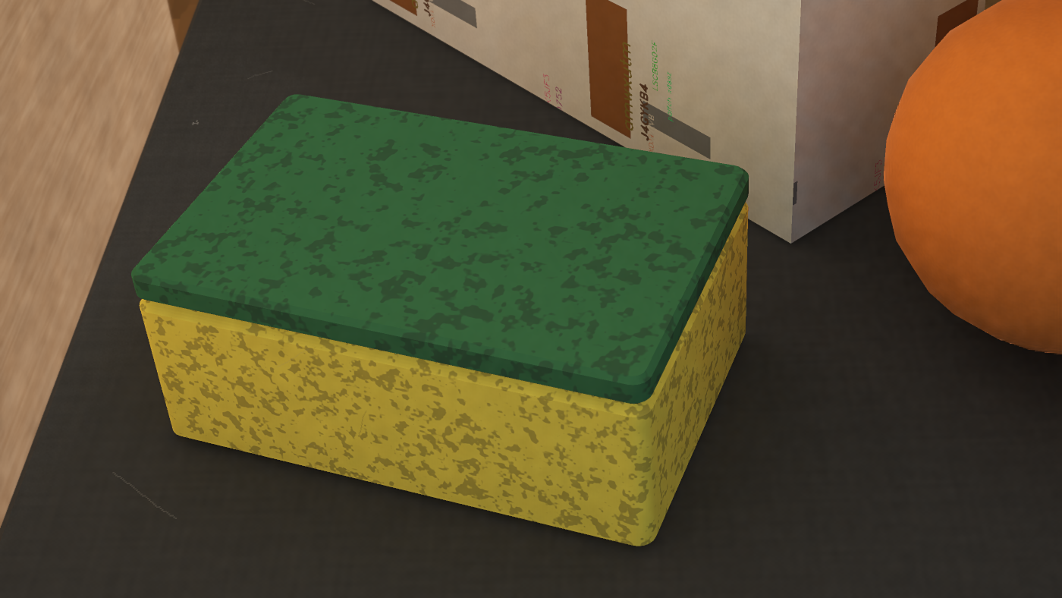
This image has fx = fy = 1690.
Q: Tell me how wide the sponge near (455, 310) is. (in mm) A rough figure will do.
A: around 72 millimeters
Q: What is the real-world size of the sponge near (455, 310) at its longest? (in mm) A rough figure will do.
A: around 107 millimeters
